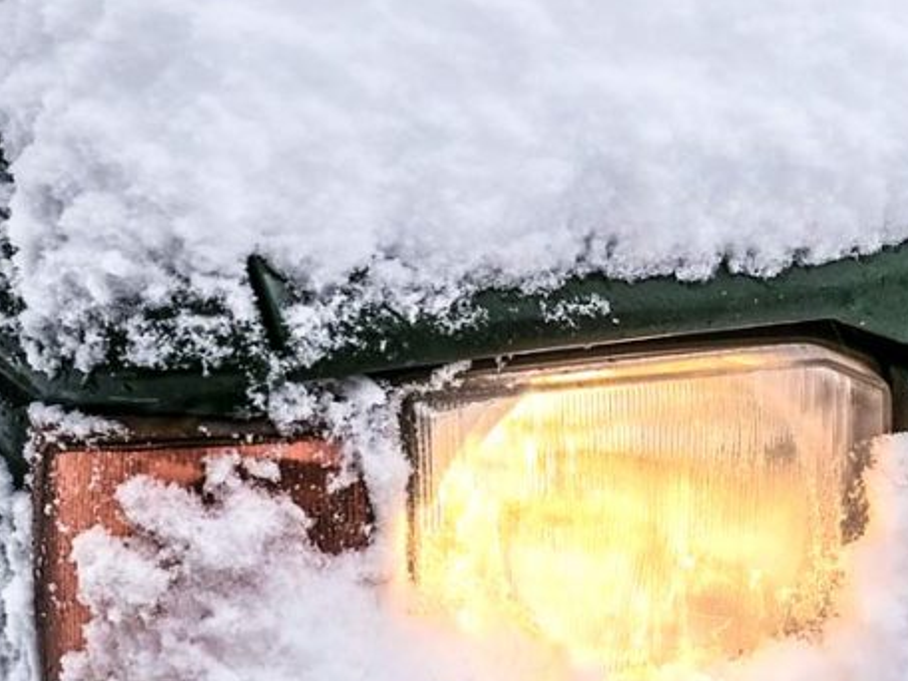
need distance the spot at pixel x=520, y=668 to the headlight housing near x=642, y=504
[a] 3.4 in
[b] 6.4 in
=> a
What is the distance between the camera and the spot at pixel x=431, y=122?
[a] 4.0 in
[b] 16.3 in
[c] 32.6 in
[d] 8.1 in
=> c
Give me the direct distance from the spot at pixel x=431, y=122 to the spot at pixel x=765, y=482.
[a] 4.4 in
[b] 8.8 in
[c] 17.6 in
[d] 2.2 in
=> b
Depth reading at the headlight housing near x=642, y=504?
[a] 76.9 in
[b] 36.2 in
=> b
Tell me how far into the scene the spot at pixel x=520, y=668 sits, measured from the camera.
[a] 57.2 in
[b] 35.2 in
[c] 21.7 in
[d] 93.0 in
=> b
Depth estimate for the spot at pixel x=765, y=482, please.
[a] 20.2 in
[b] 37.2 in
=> b
